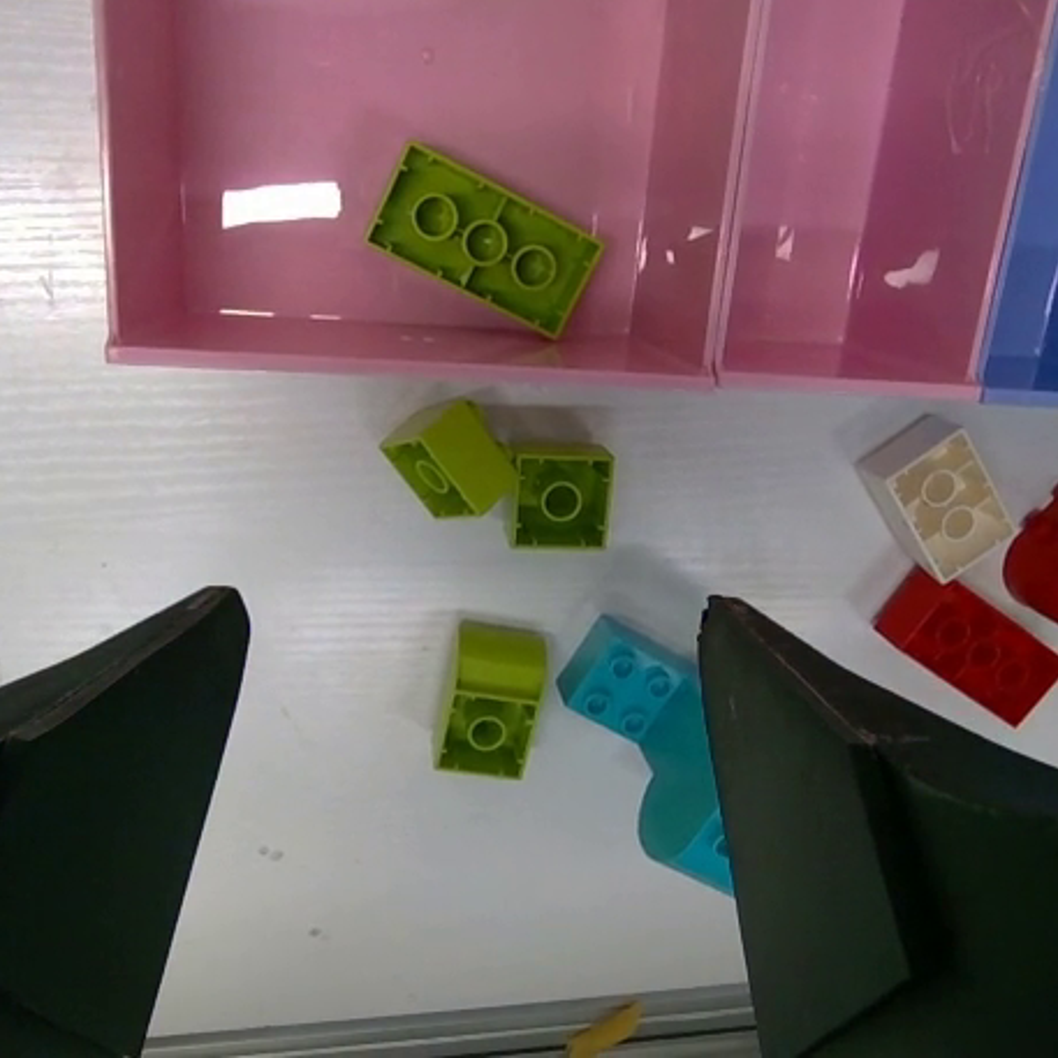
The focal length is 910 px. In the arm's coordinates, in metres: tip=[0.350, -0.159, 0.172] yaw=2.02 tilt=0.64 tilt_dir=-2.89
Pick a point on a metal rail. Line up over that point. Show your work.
Metal rail: at (452, 1024)
Where the gripper would land: (417, 453)
Offset right in the picture ≈ 0.012 m
Offset up in the picture ≈ -0.248 m
Picture right, in the arm's axes = (cos(yaw), sin(yaw)) = (cos(2.02), sin(2.02)) = (-0.434, 0.901)
Picture up, in the arm's axes = (-sin(yaw), cos(yaw)) = (-0.901, -0.434)
Move = offset right · picture right + offset up · picture up = 0.012 · (-0.434, 0.901) + (-0.248) · (-0.901, -0.434) = (0.218, 0.118) m
Goal = tip + move = (0.350, -0.159) + (0.218, 0.118) = (0.568, -0.041) m
Length of the move = √(0.218² + 0.118²) = 0.248 m
Lined up before the move (within 0.02 m)? 0.248 ≥ 0.02, so no
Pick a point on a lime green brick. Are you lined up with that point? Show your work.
Lime green brick: at (482, 237)
Where the gripper would land: (417, 453)
Offset right in the picture ≈ 0.021 m
Offset up in the picture ≈ 0.063 m
Picture right, in the arm's axes = (cos(yaw), sin(yaw)) = (cos(2.02), sin(2.02)) = (-0.434, 0.901)
Picture up, in the arm's axes = (-sin(yaw), cos(yaw)) = (-0.901, -0.434)
Move = offset right · picture right + offset up · picture up = 0.021 · (-0.434, 0.901) + 0.063 · (-0.901, -0.434) = (-0.066, -0.008) m
Goal = tip + move = (0.350, -0.159) + (-0.066, -0.008) = (0.284, -0.167) m
Length of the move = √((-0.066)² + (-0.008)²) = 0.066 m
Lined up (within 0.02 m)? 0.066 ≥ 0.02, so no
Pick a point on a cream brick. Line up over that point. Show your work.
Cream brick: at (934, 496)
Where the gripper would land: (417, 453)
Offset right in the picture ≈ 0.175 m
Offset up in the picture ≈ -0.019 m
Picture right, in the arm's axes = (cos(yaw), sin(yaw)) = (cos(2.02), sin(2.02)) = (-0.434, 0.901)
Picture up, in the arm's axes = (-sin(yaw), cos(yaw)) = (-0.901, -0.434)
Move = offset right · picture right + offset up · picture up = 0.175 · (-0.434, 0.901) + (-0.019) · (-0.901, -0.434) = (-0.059, 0.166) m
Goal = tip + move = (0.350, -0.159) + (-0.059, 0.166) = (0.291, 0.007) m
Length of the move = √((-0.059)² + 0.166²) = 0.176 m
Lined up before the move (within 0.02 m)? 0.176 ≥ 0.02, so no
